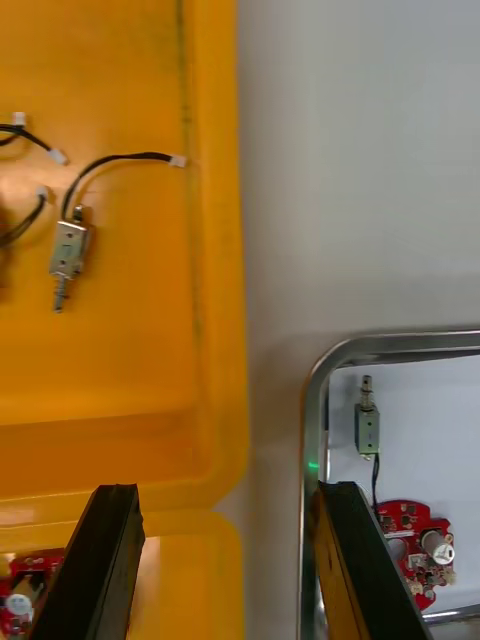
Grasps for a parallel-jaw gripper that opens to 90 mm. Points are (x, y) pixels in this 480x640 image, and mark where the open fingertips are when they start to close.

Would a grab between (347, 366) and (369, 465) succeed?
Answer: Yes

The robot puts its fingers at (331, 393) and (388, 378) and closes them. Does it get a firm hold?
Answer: No

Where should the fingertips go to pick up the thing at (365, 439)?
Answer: [[335, 413], [387, 412]]

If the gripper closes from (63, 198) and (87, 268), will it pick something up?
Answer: No

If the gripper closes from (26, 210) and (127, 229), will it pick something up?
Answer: Yes

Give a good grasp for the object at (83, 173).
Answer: [[38, 223], [111, 244]]

